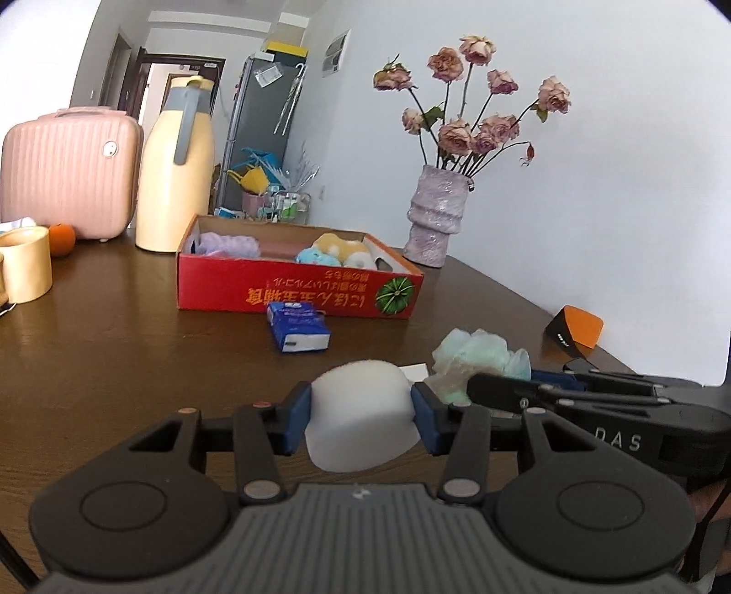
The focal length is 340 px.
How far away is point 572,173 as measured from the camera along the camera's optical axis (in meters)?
0.66

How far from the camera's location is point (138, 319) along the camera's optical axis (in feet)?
1.07

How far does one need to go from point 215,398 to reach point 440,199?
2.193ft

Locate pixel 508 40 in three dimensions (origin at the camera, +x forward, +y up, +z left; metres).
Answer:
(0.758, 0.831, -0.455)

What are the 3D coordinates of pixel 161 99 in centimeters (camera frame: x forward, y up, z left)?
(352.5, 289.1, 285.4)

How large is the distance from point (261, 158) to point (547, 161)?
7.680 feet

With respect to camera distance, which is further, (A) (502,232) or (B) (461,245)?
(B) (461,245)

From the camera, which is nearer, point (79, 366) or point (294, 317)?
point (79, 366)

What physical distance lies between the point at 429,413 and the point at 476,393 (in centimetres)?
8.4

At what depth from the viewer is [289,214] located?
2.11 meters

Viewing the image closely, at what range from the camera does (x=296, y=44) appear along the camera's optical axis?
290.0 centimetres

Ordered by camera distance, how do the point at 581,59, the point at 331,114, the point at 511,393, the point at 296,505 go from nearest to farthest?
the point at 296,505, the point at 511,393, the point at 581,59, the point at 331,114

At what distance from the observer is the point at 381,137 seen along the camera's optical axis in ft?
4.79

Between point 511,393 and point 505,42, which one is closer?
point 511,393

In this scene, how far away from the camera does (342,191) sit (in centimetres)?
182.4

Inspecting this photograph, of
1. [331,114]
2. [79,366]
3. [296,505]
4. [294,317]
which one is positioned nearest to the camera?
[296,505]

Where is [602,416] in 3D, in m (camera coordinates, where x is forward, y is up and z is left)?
(0.103, -0.043, -0.092)

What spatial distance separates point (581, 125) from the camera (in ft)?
2.02

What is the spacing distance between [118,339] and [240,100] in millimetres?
3078

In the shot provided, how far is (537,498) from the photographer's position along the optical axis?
0.05 metres

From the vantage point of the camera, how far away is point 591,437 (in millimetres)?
69

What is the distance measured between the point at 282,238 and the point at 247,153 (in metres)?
2.53

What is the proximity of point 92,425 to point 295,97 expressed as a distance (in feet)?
10.74
